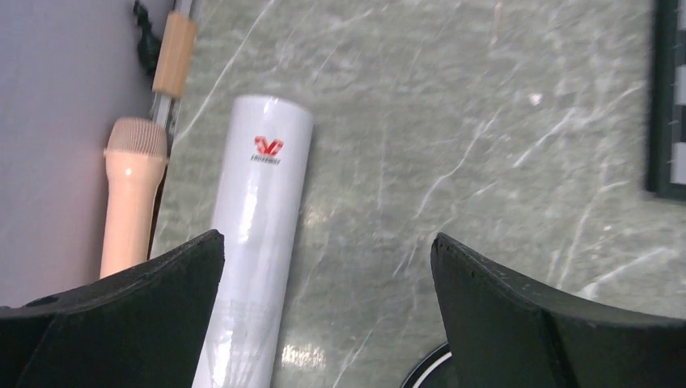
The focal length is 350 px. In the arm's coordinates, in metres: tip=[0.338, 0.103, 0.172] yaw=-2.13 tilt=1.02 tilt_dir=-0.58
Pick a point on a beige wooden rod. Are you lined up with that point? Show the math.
Beige wooden rod: pixel (129, 202)
Going straight down, the gripper lands at: (330, 240)
Gap right in the image ~ -0.166 m
Gap up in the image ~ 0.029 m
Image right, in the arm's axes = (cos(yaw), sin(yaw)) = (cos(-2.13), sin(-2.13)) = (-0.531, -0.848)
Image up, in the arm's axes = (-sin(yaw), cos(yaw)) = (0.848, -0.531)
Move = gap right * image right + gap up * image up = -0.166 * (-0.531, -0.848) + 0.029 * (0.848, -0.531) = (0.113, 0.125) m
New position = tip + move = (0.338, 0.103) + (0.113, 0.125) = (0.451, 0.228) m
Length of the move = sqrt(0.113**2 + 0.125**2) = 0.169 m
Lined up (within 0.02 m)? 0.169 >= 0.02, so no
